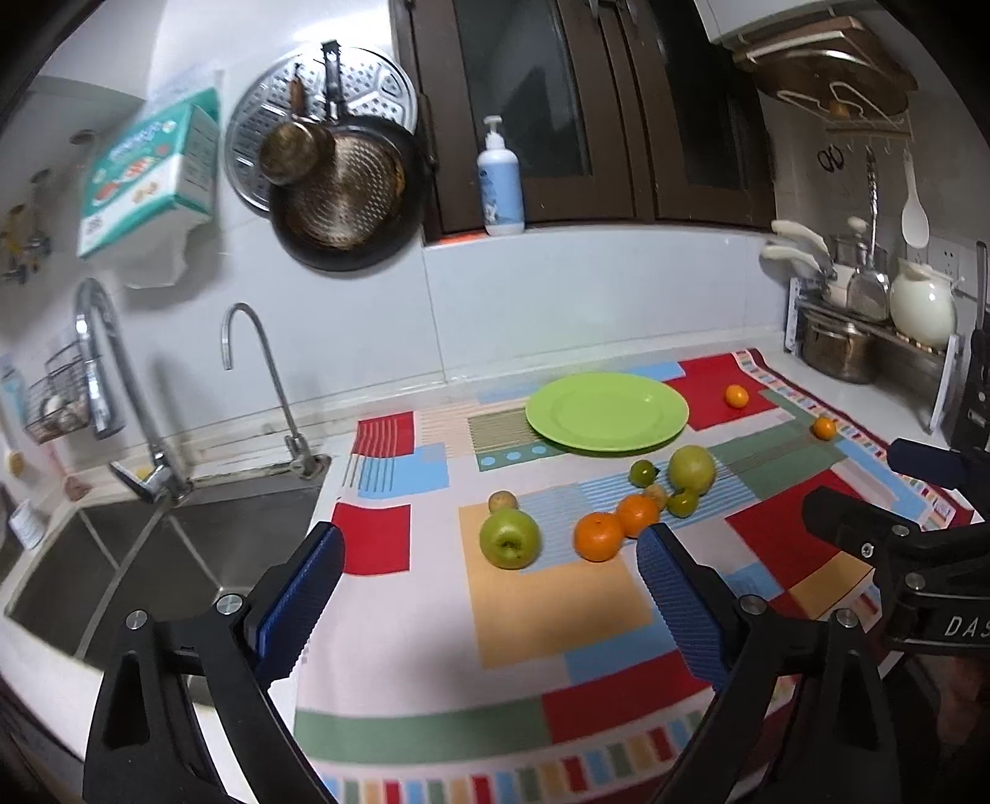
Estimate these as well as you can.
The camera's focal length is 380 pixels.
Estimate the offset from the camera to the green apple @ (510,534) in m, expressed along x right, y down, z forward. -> (0.015, 0.088, 0.282)
